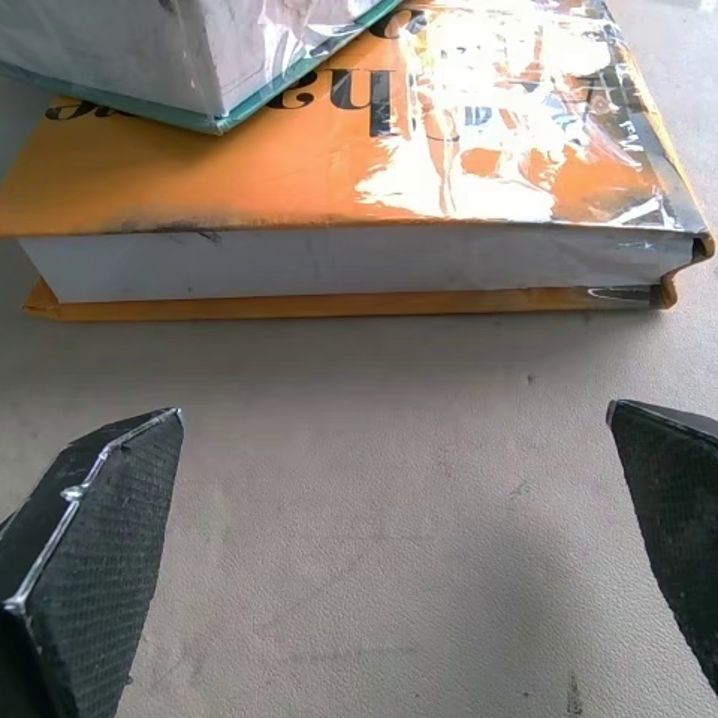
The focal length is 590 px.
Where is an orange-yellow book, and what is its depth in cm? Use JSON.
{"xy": [349, 178], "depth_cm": 13.4}
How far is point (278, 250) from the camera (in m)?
0.133
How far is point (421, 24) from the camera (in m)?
0.178
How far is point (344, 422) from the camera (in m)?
0.129
